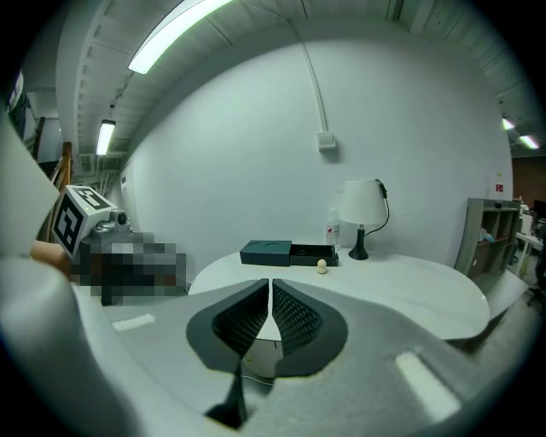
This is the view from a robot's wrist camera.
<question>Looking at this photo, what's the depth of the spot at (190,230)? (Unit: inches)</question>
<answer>Around 43.8 inches.</answer>
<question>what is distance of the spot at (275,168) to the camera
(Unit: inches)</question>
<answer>Estimated at 28.2 inches.</answer>
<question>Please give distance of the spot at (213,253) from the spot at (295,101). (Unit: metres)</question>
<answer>About 1.272 metres.</answer>
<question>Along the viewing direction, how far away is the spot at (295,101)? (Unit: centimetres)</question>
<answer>58.1 centimetres, roughly.</answer>
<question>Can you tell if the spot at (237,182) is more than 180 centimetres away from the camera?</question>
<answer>no</answer>
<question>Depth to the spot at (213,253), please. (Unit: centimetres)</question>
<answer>About 105.5 centimetres.</answer>
